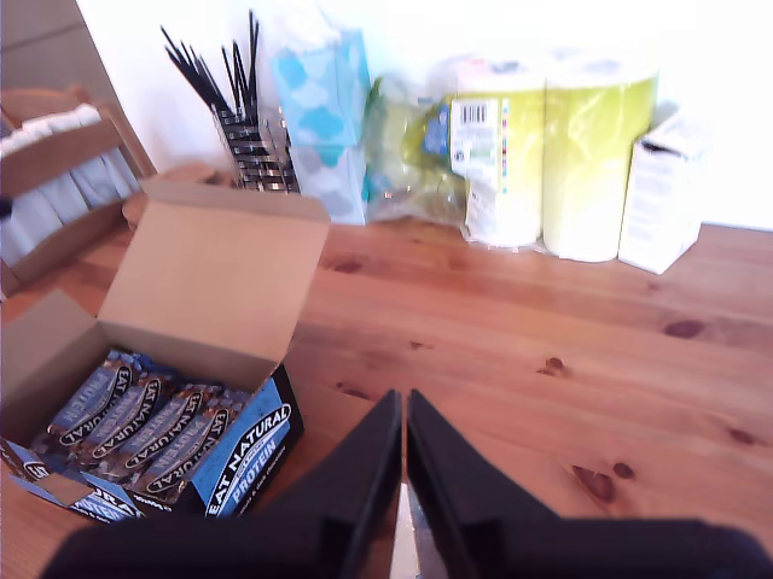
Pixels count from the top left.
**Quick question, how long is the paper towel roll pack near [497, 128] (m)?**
0.222 meters

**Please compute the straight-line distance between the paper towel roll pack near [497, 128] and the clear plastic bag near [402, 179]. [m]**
0.194 meters

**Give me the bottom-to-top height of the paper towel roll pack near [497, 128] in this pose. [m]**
0.215 meters

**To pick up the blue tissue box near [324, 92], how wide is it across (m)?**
0.125 meters

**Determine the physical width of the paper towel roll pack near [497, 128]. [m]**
0.106 meters

